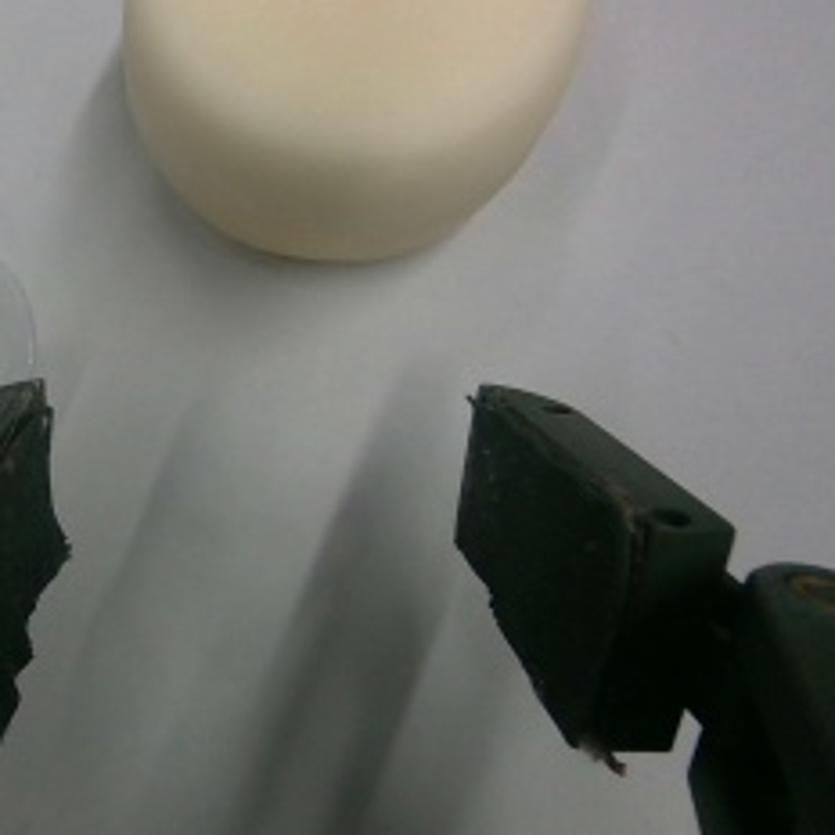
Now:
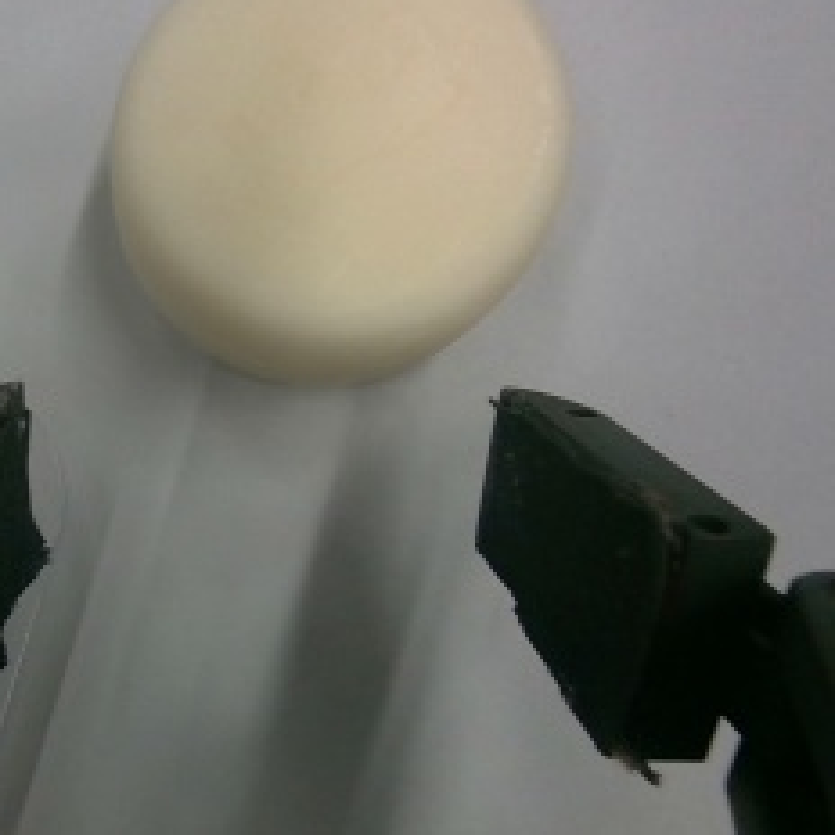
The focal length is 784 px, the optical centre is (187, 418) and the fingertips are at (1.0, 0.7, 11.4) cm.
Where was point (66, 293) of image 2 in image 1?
[72, 161]
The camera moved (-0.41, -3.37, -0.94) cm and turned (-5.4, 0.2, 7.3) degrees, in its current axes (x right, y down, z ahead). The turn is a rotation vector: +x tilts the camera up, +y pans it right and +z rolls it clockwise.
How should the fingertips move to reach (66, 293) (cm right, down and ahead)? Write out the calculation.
Match in image 1: (72, 161)
Lens distortion: small
With the camera's turn undone = (72, 161) rotated by (5.4, -0.2, -7.3) degrees = (27, 94)
Disparity in y = 94 - 293 = -199 px
Pixels from centre = 94 - 418 = -324 px
Depth = (focal length * move down - pixels from centre * move ahead) / disparity = (784 * (-3.37) - (-324) * (-0.94)) / (-199) = (-2642.08 - 304.56) / (-199) = -2946.64 / (-199) = 14.8 cm
Right of the camera = (x - centre x) * depth / focal length = (66 - 187) * 14.8 / 784 = -2.3 cm
Down from the camera = (y - centre y) * depth / focal length = (293 - 418) * 14.8 / 784 = -2.4 cm
Offset = (right, down, depth) - fingertips = (-2.3, -2.4, 14.8) - (1.0, 0.7, 11.4) = (-3.3, -3.1, 3.4) cm
Between the fingers? no
